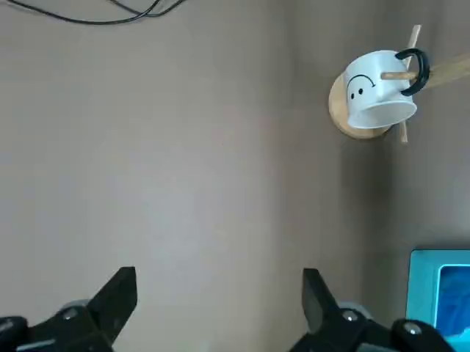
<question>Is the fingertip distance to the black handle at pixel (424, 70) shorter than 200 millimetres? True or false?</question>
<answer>False</answer>
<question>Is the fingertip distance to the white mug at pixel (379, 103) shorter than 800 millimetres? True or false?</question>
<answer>True</answer>
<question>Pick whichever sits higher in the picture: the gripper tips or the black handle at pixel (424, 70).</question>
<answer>The black handle at pixel (424, 70)</answer>
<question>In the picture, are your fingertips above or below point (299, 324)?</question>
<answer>Above</answer>
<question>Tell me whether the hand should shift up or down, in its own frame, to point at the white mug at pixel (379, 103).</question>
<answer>Up</answer>
